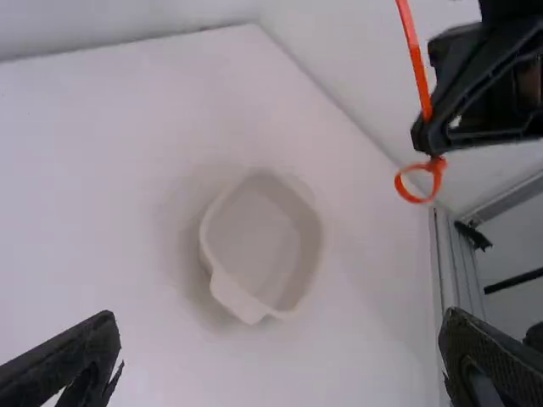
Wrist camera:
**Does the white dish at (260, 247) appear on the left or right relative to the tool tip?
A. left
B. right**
A

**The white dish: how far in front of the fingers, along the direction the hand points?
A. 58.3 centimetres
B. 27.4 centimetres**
B

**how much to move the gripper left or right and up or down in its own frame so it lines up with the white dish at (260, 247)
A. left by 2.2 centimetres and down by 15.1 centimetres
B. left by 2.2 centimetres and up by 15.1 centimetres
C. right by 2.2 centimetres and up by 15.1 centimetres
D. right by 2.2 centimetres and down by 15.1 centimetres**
A

